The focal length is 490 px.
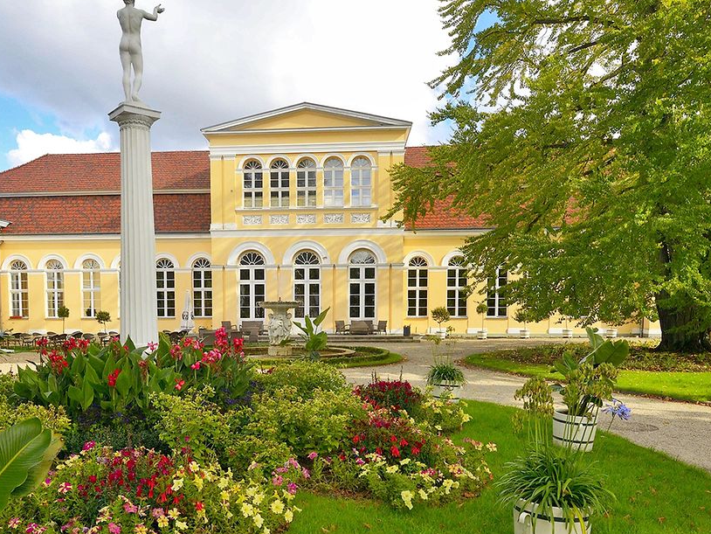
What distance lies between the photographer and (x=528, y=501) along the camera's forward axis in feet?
11.0

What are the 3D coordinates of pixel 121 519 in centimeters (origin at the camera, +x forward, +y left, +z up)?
(353, 163, -177)

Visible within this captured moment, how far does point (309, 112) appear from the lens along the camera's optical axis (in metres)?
21.0

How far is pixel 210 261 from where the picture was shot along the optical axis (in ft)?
73.5

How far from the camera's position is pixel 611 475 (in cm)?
516

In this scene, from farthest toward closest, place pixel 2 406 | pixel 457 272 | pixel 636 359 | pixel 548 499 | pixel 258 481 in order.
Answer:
pixel 457 272 > pixel 636 359 > pixel 2 406 > pixel 258 481 > pixel 548 499

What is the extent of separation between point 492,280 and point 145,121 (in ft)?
35.4

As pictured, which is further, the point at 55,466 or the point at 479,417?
the point at 479,417

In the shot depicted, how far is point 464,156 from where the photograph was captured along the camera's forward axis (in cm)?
1371

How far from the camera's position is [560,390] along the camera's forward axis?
185 inches

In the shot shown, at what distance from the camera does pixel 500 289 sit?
1364 cm

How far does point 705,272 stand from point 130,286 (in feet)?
37.8

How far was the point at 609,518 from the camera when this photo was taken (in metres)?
4.02

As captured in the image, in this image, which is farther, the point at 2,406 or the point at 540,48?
the point at 540,48

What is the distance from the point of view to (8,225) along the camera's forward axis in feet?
75.5

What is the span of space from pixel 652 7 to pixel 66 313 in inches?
899

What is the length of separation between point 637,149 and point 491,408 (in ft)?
22.7

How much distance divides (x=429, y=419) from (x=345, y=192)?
15.8 m

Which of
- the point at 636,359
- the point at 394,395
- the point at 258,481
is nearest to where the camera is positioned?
the point at 258,481

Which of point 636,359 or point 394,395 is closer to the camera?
point 394,395

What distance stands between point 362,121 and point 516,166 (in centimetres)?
883

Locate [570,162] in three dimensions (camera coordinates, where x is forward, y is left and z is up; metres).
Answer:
(12.72, -5.67, 2.76)

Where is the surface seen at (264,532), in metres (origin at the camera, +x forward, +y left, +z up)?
(3.69, 0.67, -1.96)
